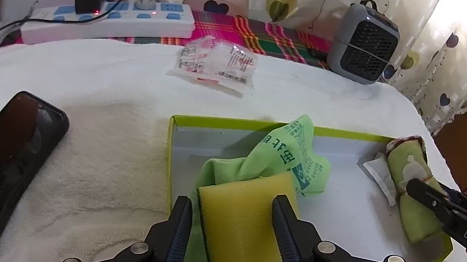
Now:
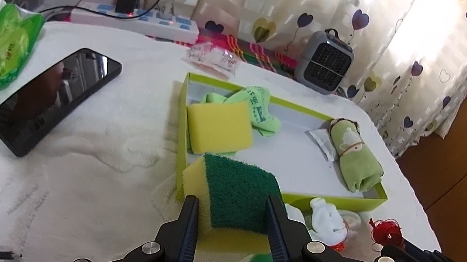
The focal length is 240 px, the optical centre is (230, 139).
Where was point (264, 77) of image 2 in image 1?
[291, 76]
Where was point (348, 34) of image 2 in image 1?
[382, 4]
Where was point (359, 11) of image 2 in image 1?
out of view
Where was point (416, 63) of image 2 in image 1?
[452, 34]
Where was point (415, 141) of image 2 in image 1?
[450, 119]
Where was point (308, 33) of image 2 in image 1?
[338, 5]
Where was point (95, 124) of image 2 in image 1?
[43, 235]
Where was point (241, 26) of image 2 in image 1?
[251, 3]
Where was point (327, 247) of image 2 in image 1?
on the gripper
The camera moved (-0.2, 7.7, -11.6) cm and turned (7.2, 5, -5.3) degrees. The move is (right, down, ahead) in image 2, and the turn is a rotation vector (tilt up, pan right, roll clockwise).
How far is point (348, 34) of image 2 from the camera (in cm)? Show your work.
In image 1: (382, 4)
Lens distortion: too large to triangulate
Depth by eye ~ 57.7 cm
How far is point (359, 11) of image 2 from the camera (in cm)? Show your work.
In image 1: out of view, so can't triangulate
Depth by eye ~ 52.2 cm
